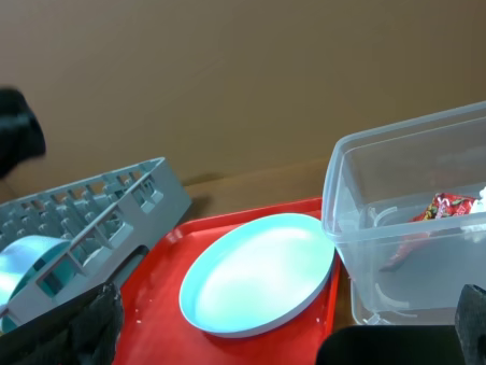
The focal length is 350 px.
**With 50 centimeters more along my pointing direction, would I still be short of the plate at column 255, row 279? True or false?**
false

**Say whether the arm needs to shift left or right to align with the plate at column 255, row 279.**
left

